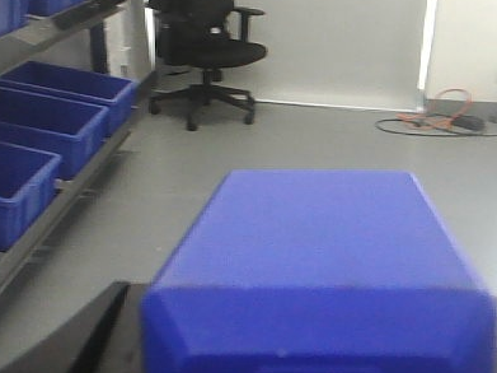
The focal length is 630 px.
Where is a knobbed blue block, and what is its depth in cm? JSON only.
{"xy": [320, 365], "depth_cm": 7.0}
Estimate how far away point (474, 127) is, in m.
3.417
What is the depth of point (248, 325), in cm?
7.4
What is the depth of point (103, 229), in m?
2.229
